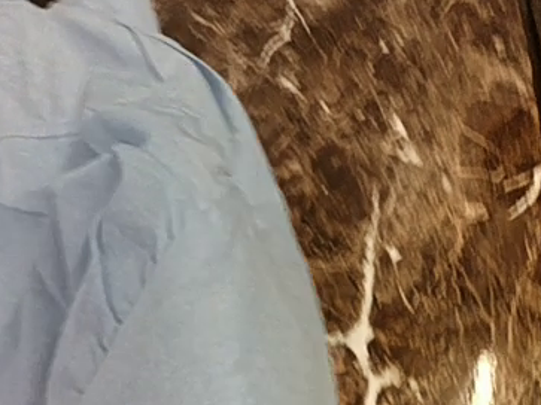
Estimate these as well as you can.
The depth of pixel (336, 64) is 39.9 centimeters.
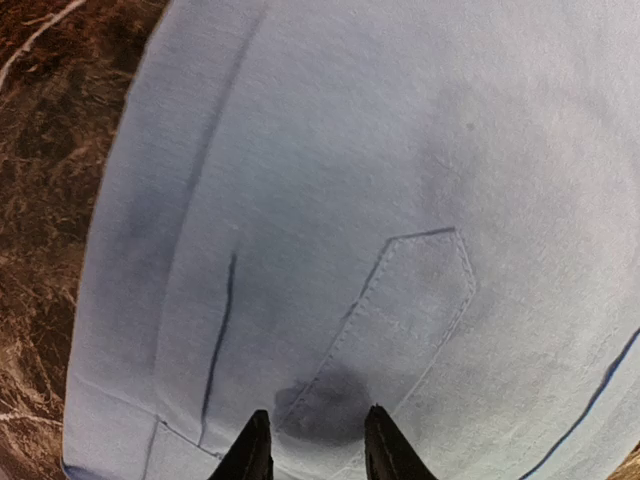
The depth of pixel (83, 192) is 10.9 centimeters.
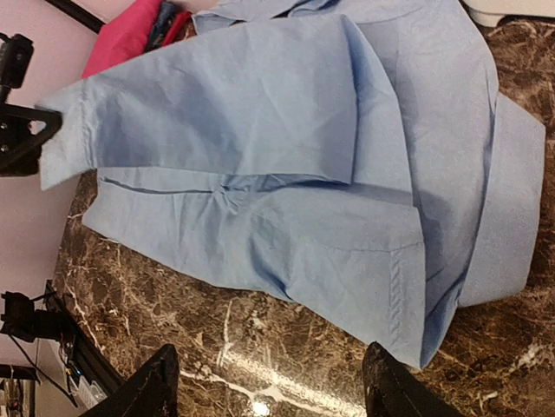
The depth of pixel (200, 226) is 31.5 centimeters.
